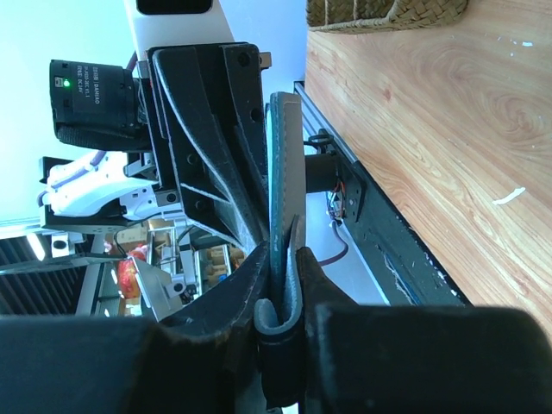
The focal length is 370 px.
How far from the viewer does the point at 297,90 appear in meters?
0.814

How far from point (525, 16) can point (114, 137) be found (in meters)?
0.302

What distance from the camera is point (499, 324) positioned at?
0.032 m

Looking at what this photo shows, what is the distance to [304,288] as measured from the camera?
3.72 inches

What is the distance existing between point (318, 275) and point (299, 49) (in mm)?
766

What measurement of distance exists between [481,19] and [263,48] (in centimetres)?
56.0

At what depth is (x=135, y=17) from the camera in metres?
0.202

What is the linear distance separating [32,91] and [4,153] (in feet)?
0.514

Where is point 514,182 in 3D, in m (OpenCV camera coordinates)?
(0.175, -0.018, 0.259)

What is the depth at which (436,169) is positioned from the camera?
13.80 inches

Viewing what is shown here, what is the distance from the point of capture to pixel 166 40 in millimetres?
209

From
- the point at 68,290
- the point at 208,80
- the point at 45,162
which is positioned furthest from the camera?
the point at 68,290

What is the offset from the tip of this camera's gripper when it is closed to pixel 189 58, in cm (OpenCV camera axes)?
(-5.0, -9.7, 5.1)

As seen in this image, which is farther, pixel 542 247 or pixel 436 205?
pixel 436 205

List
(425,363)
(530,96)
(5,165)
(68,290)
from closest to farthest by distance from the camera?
1. (425,363)
2. (530,96)
3. (5,165)
4. (68,290)

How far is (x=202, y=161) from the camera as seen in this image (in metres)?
0.229

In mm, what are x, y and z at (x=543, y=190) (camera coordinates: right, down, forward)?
(181, -11, 236)

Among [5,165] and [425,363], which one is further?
[5,165]

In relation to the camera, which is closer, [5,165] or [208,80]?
[208,80]

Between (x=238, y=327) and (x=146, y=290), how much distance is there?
2.797 feet

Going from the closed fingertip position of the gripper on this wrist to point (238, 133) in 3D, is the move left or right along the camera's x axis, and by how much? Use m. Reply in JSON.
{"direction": "left", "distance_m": 0.025}

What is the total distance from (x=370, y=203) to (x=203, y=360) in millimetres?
483

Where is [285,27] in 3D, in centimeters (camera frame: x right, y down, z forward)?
(2.0, -36.6, 74.8)

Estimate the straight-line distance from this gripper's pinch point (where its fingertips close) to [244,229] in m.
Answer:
0.043

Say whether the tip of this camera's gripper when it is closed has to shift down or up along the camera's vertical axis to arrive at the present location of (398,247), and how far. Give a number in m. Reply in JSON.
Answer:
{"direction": "down", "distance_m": 0.033}

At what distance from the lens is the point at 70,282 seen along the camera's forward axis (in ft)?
15.012

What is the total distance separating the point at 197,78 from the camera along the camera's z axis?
0.661 feet
